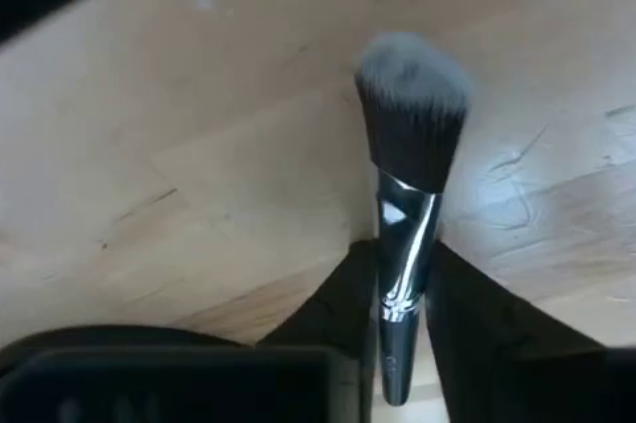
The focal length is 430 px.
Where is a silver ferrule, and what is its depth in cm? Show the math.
Location: (409, 206)
Edges: (379, 245), (430, 247)
Apparent size = √((430 - 379)² + (247 - 245)²) = 51 px
Real size ≈ 1.1 cm
Depth = focal length · real size / apparent size = 430 · 1.1 / 51 = 9.3 cm
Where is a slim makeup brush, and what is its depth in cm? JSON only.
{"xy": [411, 83], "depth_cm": 6.9}
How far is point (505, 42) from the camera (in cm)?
6.6
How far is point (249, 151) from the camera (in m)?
0.080
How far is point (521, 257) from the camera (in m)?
0.105
